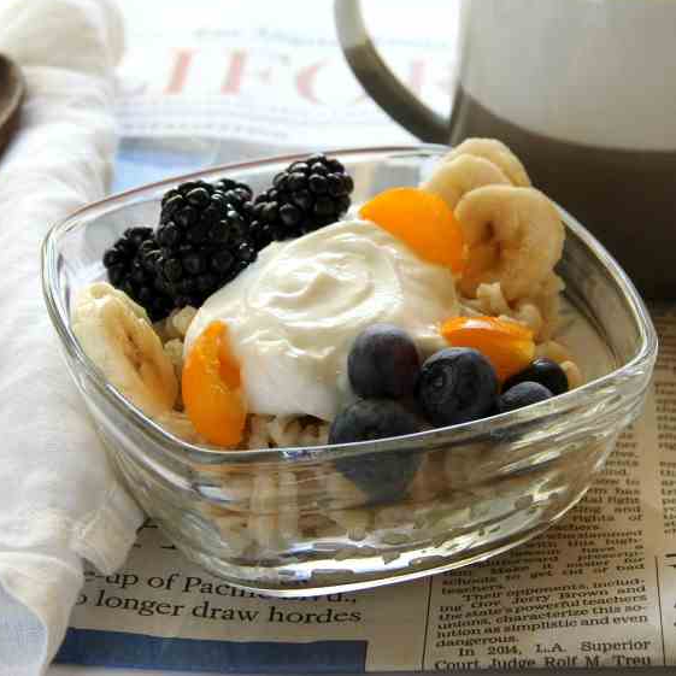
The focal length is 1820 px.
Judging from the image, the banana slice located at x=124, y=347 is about three centimetres long.
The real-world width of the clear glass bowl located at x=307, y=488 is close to ten centimetres.
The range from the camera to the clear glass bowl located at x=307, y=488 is thirty-three centimetres.
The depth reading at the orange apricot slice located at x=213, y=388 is thirty-six centimetres.
